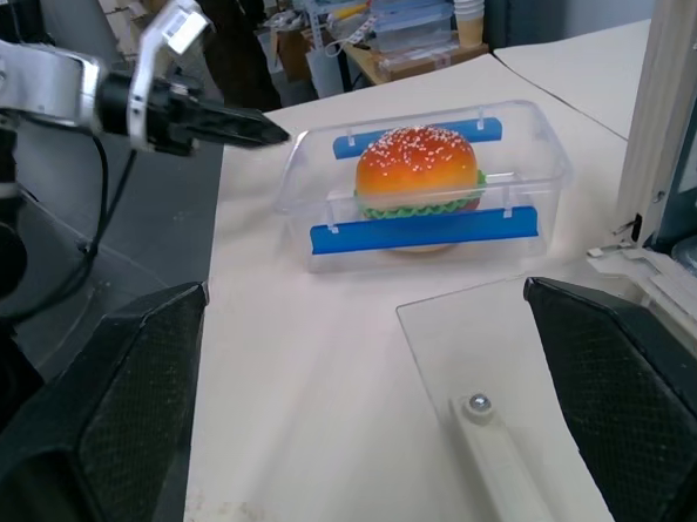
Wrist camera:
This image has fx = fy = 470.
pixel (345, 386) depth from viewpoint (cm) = 27.7
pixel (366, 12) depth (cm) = 147.1
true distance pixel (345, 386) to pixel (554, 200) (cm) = 17.9
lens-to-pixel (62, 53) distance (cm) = 33.2
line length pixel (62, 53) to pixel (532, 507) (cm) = 40.5
